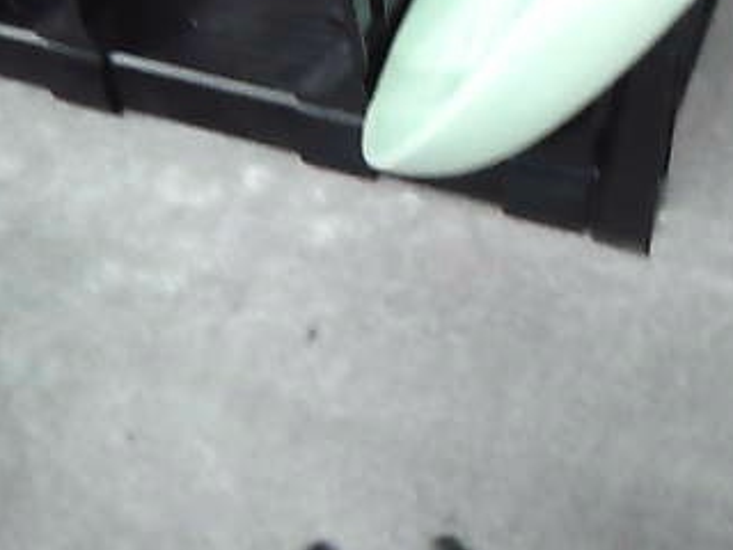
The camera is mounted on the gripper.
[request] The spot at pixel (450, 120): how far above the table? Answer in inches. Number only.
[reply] 3.6
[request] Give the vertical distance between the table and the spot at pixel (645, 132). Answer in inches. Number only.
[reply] 1.8
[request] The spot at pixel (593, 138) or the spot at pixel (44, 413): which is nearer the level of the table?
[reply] spot at pixel (44, 413)
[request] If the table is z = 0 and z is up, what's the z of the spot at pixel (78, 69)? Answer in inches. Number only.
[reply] 0.7
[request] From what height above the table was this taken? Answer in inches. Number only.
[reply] 9.7
